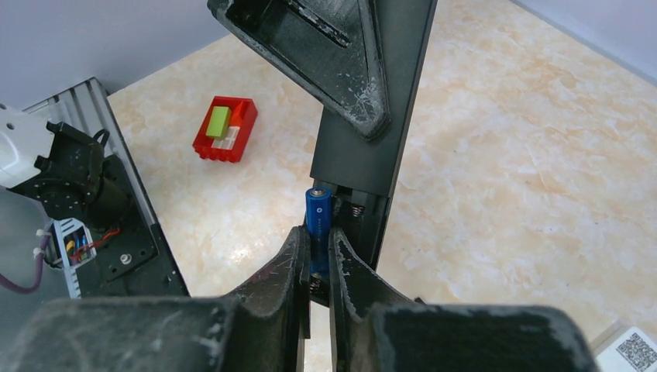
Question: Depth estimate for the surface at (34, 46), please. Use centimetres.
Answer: Looks like 54.3 centimetres.

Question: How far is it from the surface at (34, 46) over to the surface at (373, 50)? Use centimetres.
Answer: Roughly 67.6 centimetres in a straight line.

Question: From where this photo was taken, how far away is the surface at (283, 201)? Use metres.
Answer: It's roughly 0.462 metres from the lens.

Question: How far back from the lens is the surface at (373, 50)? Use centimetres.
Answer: Looks like 12.6 centimetres.

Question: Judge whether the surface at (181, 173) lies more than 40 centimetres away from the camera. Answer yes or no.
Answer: yes

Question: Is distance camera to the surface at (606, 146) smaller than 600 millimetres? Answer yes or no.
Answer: yes

